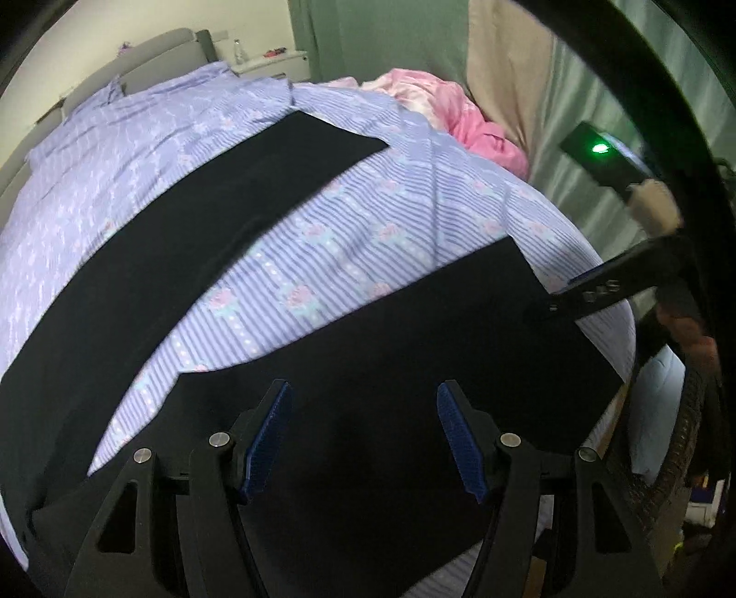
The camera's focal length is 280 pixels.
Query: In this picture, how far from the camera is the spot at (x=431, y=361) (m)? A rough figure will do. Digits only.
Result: 0.19
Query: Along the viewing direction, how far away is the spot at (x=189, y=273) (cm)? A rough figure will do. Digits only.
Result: 22
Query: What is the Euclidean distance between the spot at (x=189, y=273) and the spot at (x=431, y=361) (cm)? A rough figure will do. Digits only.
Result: 22
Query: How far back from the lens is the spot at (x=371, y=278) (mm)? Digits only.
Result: 229
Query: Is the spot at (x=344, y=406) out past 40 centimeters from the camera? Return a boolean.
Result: false
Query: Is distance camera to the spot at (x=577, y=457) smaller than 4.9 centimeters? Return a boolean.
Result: false
